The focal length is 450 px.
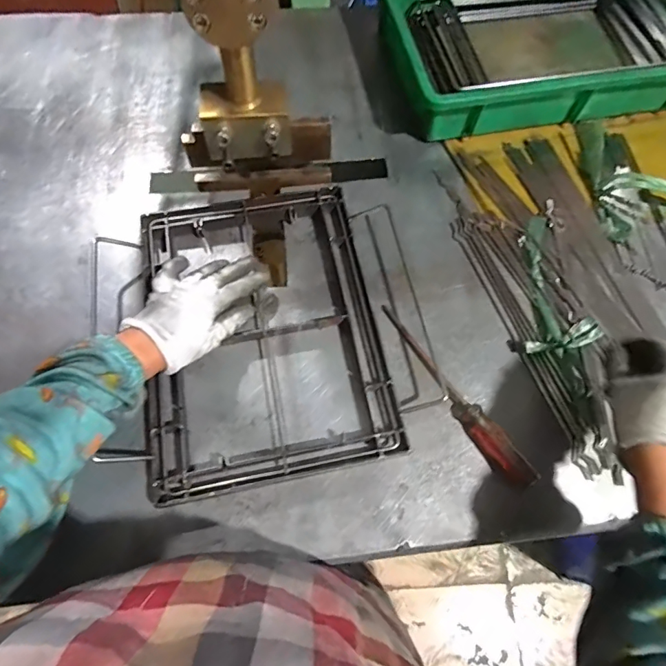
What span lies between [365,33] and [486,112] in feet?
0.936

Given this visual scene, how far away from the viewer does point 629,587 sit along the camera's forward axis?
0.313 m

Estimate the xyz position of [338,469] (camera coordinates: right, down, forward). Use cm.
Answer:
(0.5, 13.2, 43.7)

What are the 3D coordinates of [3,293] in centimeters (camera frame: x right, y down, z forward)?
(-36.7, -4.4, 50.4)

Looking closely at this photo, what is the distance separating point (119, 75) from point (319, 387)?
1.784ft

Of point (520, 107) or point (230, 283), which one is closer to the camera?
point (230, 283)

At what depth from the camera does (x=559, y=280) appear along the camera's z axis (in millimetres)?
514

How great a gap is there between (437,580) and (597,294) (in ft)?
3.067

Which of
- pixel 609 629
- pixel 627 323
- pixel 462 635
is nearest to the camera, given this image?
pixel 609 629

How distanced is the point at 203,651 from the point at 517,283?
45.7 cm

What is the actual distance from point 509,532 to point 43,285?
21.90 inches

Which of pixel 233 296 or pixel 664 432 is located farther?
pixel 233 296

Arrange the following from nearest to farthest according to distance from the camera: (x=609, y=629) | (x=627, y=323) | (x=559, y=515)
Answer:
(x=609, y=629), (x=559, y=515), (x=627, y=323)

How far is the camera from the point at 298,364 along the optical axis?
48.4 centimetres

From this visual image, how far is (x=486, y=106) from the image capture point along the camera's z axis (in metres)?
0.554

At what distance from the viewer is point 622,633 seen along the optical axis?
0.987ft

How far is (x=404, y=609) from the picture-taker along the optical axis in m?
1.141

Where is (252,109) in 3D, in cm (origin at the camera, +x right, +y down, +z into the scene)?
(-8.4, -23.2, 47.0)

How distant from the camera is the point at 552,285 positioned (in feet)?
1.683

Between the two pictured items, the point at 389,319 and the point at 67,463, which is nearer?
the point at 67,463

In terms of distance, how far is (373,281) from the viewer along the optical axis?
523 mm

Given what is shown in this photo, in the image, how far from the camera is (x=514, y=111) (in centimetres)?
58.0

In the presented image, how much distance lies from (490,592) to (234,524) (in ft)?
3.253
